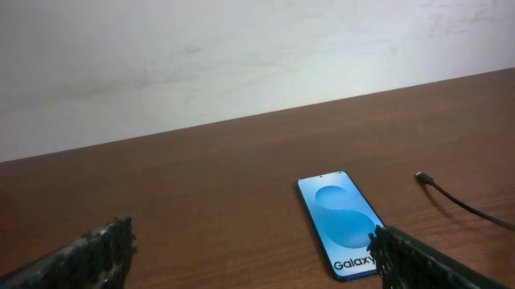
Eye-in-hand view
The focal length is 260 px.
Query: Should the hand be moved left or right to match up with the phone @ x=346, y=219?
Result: Right
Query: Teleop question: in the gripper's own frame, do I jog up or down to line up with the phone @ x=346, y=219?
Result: Down
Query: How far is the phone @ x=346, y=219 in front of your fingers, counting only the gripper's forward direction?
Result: Around 16.7 cm
